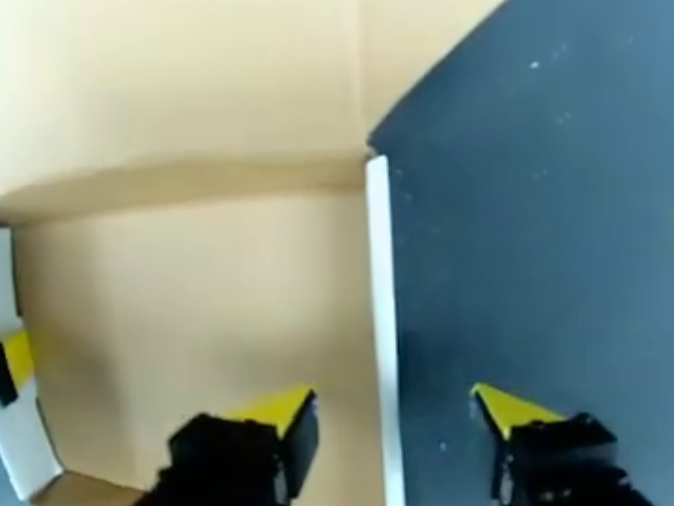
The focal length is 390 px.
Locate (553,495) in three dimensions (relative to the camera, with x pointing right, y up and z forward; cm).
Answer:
(4.3, -5.1, 6.0)

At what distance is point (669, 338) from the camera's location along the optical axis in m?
0.128

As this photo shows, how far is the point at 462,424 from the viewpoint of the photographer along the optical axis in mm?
138

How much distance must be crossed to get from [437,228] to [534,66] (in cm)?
7.9

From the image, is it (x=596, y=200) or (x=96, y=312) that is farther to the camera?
(x=96, y=312)

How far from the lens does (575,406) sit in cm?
13.4

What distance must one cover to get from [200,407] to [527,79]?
18.7 centimetres

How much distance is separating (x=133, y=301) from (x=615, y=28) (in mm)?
245

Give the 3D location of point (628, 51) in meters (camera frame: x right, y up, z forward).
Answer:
(0.129, 0.092, 0.123)

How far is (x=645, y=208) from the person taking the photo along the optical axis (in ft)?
0.416

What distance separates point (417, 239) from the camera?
13.7 cm

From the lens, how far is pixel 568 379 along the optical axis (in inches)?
5.26

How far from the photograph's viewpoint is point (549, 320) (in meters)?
0.133

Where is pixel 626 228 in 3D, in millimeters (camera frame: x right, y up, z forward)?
(118, 9, 128)

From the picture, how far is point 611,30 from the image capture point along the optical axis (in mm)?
124

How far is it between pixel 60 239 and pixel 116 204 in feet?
0.161

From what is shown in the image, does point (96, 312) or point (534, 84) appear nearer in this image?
point (534, 84)

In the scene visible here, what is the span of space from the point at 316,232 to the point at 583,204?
4.08 inches

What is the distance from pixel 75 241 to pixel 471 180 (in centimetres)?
17.1

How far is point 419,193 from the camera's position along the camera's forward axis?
13.6 cm
